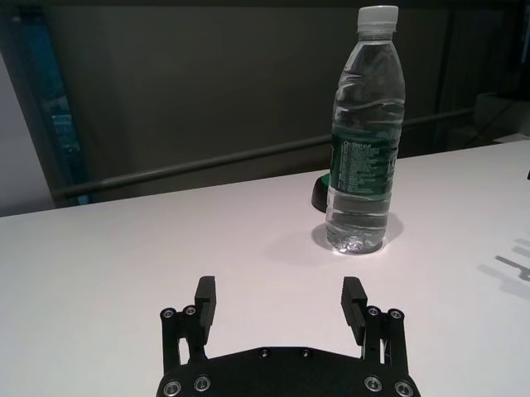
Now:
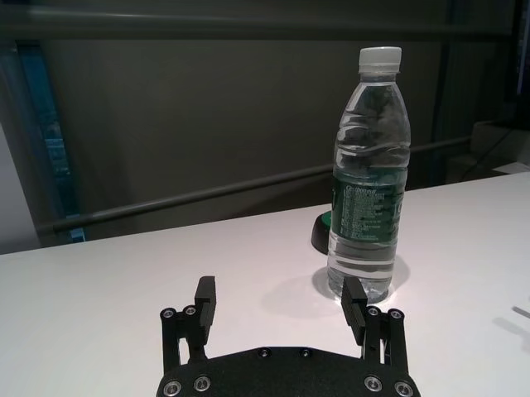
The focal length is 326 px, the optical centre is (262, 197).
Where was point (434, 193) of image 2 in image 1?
[432, 159]
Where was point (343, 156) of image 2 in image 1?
[341, 113]
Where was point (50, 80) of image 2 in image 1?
[54, 50]
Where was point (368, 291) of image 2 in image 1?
[363, 242]
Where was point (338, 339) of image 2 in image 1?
[334, 282]
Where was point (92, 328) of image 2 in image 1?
[109, 274]
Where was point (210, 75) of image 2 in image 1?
[213, 45]
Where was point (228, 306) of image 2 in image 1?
[234, 256]
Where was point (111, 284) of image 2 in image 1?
[124, 239]
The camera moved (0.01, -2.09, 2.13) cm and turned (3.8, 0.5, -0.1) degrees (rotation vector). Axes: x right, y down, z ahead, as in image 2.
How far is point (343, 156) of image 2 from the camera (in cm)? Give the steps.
Same point in image 1: (341, 113)
Lens distortion: small
Without the rotation = (341, 113) rotated by (-3.8, -0.5, 0.1) degrees = (337, 136)
Shift in y = 136 - 156 = -20 px
Pixels from centre = 136 - 197 = -61 px
Depth = (focal length * move down - pixels from centre * move ahead) / shift = (326 * (-2.09) - (-61) * 2.13) / (-20) = (-681.34 - (-129.93)) / (-20) = -551.41 / (-20) = 27.6 cm
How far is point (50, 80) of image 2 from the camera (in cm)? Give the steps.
Same point in image 1: (54, 50)
Lens distortion: small
Without the rotation = (54, 50) rotated by (-3.8, -0.5, 0.1) degrees = (56, 74)
Shift in x = 56 - 50 = 6 px, too small to triangulate
Estimated depth ~ 69.1 cm
